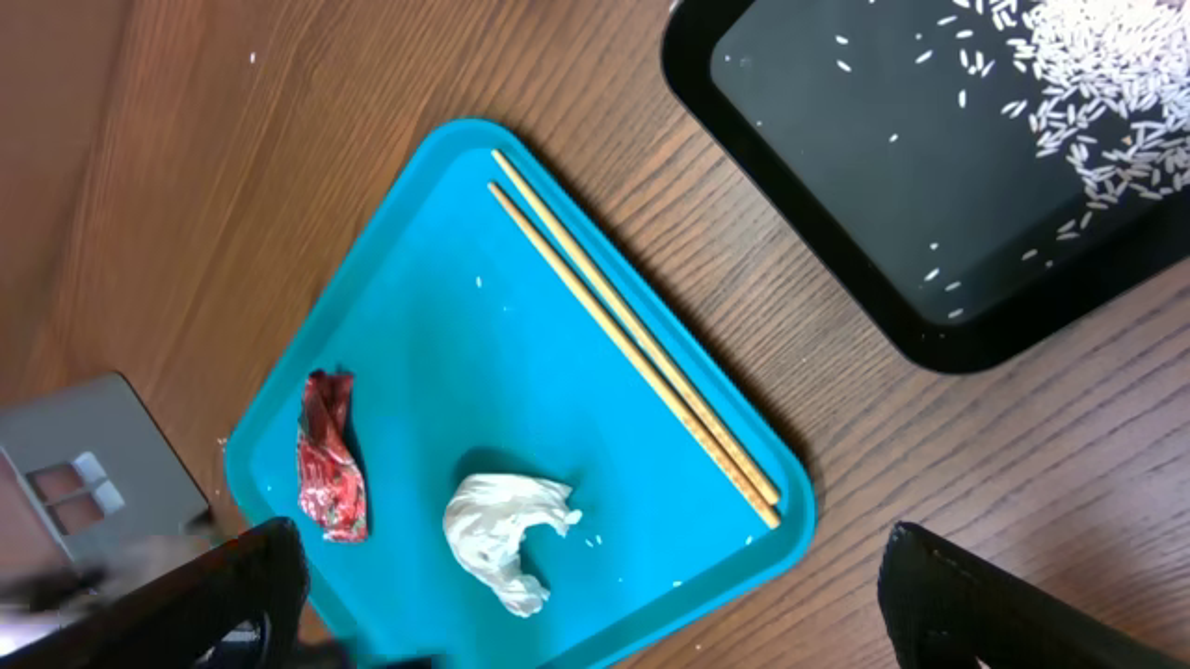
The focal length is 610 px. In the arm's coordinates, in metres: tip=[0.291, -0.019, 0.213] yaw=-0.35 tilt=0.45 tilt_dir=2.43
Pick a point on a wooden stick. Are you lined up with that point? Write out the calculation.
Wooden stick: pixel (592, 305)
Going straight down, the gripper lands at: (783, 291)
Error right in the image ≈ -0.099 m
Error up in the image ≈ -0.017 m
Image right, in the arm's axes = (cos(yaw), sin(yaw)) = (cos(-0.35), sin(-0.35)) = (0.939, -0.343)
Image up, in the arm's axes = (-sin(yaw), cos(yaw)) = (0.343, 0.939)
Move = error right × image right + error up × image up = -0.099 × (0.939, -0.343) + (-0.017) × (0.343, 0.939) = (-0.099, 0.018) m
Target = tip + move = (0.291, -0.019) + (-0.099, 0.018) = (0.192, -0.001) m
Length of the move = √((-0.099)² + 0.018²) = 0.101 m
Lined up (within 0.02 m)? 0.101 ≥ 0.02, so no
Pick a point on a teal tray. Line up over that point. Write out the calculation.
Teal tray: pixel (502, 389)
Going straight down, the gripper lands at: (783, 291)
Error right in the image ≈ -0.162 m
Error up in the image ≈ -0.078 m
Image right, in the arm's axes = (cos(yaw), sin(yaw)) = (cos(-0.35), sin(-0.35)) = (0.939, -0.343)
Image up, in the arm's axes = (-sin(yaw), cos(yaw)) = (0.343, 0.939)
Move = error right × image right + error up × image up = -0.162 × (0.939, -0.343) + (-0.078) × (0.343, 0.939) = (-0.179, -0.018) m
Target = tip + move = (0.291, -0.019) + (-0.179, -0.018) = (0.112, -0.037) m
Length of the move = √((-0.179)² + (-0.018)²) = 0.180 m
Already lined up (within 0.02 m)? 0.180 ≥ 0.02, so no
